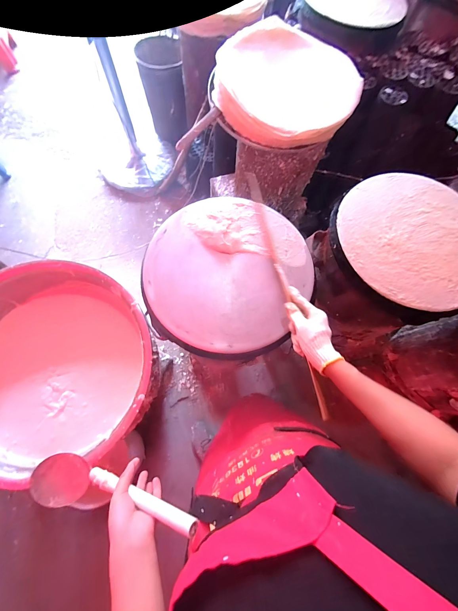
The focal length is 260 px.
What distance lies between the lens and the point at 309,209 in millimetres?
1456

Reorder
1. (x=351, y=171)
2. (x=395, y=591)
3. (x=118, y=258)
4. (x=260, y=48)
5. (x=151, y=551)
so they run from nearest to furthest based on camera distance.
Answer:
1. (x=395, y=591)
2. (x=151, y=551)
3. (x=260, y=48)
4. (x=351, y=171)
5. (x=118, y=258)

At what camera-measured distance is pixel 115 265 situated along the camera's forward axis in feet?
4.760

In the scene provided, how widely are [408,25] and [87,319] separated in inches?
70.80

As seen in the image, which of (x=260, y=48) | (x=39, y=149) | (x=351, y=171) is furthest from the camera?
(x=39, y=149)

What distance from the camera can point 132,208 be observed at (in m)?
1.547

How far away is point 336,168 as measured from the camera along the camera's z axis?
1.252 metres

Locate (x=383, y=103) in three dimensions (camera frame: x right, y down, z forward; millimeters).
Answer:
(575, -752, 977)

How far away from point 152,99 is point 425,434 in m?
2.078

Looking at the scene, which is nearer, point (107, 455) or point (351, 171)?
point (107, 455)

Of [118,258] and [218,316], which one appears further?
[118,258]

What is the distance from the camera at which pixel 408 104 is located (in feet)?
3.122

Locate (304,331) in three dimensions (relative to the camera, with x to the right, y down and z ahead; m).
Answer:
(0.132, 0.045, 0.462)

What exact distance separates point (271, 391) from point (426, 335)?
70.8 centimetres

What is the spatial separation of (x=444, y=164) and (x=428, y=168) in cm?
14.7

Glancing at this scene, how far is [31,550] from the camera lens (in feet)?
3.291

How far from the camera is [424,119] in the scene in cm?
98.4

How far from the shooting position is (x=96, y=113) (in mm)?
1767

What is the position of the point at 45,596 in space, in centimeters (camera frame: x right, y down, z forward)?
(-69.8, 110.7, 99.7)

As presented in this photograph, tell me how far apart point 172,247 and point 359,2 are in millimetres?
1224

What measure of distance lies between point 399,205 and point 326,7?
936 millimetres

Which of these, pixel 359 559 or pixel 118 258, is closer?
pixel 359 559

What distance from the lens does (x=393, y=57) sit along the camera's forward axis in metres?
1.000
